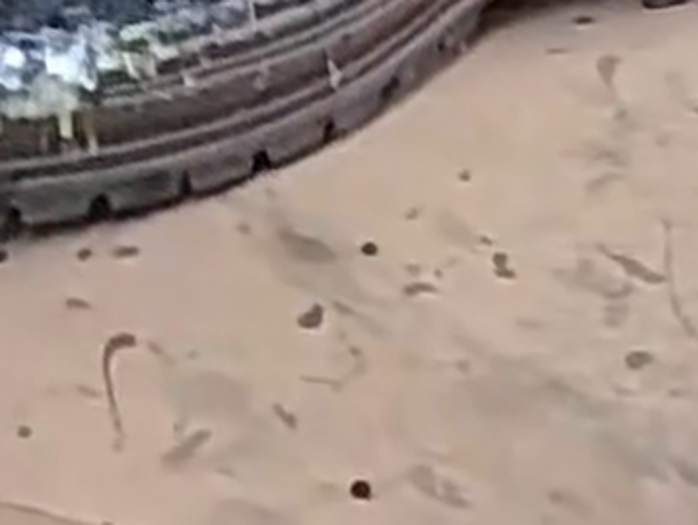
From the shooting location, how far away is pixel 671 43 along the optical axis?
0.317 metres

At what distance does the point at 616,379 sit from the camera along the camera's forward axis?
24.9 centimetres

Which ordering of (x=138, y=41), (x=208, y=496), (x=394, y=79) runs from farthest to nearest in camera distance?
(x=394, y=79) > (x=138, y=41) > (x=208, y=496)

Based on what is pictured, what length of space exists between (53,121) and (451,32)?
0.262 ft

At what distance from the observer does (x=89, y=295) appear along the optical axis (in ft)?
0.887

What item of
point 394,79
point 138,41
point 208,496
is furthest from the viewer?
point 394,79

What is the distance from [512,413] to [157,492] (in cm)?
5.3

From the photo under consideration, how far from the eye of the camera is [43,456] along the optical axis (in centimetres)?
24.4

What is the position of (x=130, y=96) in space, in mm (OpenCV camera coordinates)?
(-36, -28, 272)

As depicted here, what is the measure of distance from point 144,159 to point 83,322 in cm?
3.1

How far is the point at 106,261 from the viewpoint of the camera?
0.277 meters

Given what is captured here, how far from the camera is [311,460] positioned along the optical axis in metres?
0.241

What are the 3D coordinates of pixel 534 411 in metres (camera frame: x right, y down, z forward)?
(0.028, 0.022, 0.246)

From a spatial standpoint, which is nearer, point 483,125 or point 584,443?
point 584,443

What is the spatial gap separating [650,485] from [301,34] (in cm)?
9.9

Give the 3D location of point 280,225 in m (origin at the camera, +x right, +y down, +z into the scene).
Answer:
(-0.012, -0.006, 0.282)

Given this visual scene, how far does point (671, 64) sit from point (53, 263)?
0.402 ft

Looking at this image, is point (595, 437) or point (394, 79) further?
point (394, 79)

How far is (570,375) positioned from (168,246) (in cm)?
7.3

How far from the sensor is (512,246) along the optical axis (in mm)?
274

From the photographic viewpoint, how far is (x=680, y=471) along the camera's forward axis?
23.6 cm

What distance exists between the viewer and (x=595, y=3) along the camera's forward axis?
325 millimetres

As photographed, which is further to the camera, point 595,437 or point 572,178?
point 572,178
